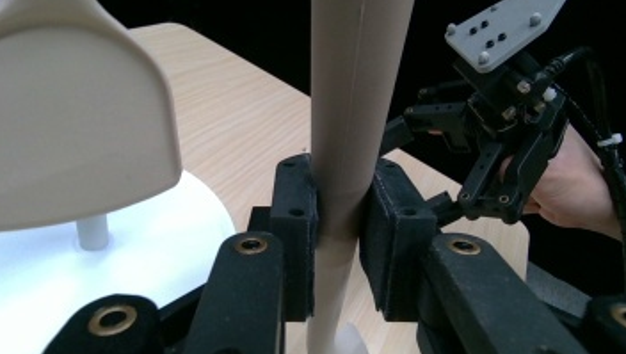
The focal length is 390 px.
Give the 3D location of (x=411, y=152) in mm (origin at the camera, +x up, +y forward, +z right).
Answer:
(87, 1374, 349)

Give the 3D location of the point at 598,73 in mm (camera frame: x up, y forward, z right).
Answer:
(64, 240, 176)

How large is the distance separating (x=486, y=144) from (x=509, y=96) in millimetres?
34

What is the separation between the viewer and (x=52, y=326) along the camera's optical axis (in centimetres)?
22.3

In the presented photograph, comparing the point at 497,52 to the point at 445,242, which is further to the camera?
the point at 497,52

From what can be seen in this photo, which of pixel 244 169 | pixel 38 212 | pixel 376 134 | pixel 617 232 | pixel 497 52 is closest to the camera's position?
pixel 376 134

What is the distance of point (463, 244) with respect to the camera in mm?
77

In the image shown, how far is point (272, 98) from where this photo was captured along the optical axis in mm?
530

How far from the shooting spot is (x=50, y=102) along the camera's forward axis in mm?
158

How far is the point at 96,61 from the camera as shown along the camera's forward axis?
0.162m

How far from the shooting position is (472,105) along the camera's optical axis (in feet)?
0.884

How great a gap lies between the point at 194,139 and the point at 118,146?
23.0 centimetres

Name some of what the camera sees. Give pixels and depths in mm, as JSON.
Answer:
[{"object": "shaft", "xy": [351, 109], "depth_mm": 78}]

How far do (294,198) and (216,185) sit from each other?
29.3 cm

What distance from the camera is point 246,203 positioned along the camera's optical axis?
36.4cm

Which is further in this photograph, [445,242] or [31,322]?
[31,322]

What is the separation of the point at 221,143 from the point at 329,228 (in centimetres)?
33.9

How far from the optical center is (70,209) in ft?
0.599
